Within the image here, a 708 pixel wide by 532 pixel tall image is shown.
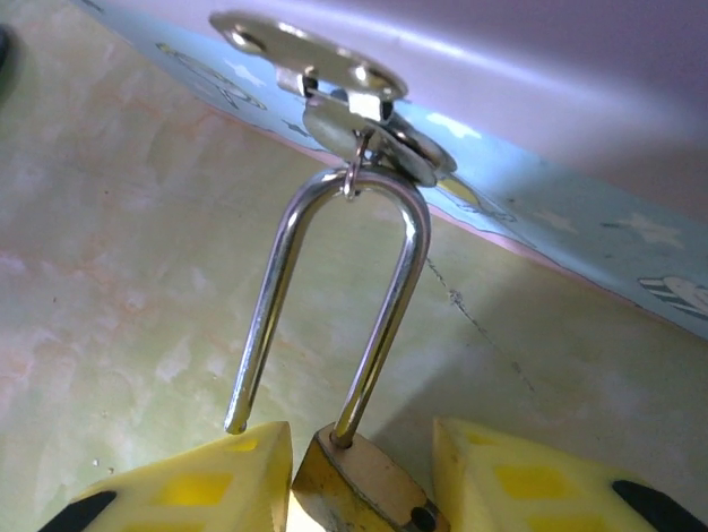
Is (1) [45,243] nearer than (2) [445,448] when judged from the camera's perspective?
No

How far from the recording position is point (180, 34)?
63mm

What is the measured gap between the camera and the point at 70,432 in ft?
0.434

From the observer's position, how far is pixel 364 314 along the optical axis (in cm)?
10.5

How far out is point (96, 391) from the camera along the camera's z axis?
13.1cm

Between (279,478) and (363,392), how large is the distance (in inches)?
0.88

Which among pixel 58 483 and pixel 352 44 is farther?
pixel 58 483

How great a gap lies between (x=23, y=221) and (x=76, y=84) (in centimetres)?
5.3

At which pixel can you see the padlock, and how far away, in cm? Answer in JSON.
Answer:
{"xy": [356, 494], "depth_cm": 7.5}

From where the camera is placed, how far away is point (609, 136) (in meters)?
0.034

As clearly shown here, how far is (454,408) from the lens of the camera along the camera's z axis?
9.5 centimetres

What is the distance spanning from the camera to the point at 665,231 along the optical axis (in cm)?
4.4

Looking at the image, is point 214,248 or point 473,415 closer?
point 473,415

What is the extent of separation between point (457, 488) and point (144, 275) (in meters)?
0.106

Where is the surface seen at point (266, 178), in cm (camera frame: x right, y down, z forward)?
(-2.4, -2.4, 12.2)

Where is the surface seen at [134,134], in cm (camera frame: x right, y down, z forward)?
(-7.2, -4.3, 14.3)

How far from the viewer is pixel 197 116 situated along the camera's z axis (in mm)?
135

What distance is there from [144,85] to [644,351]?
0.523ft
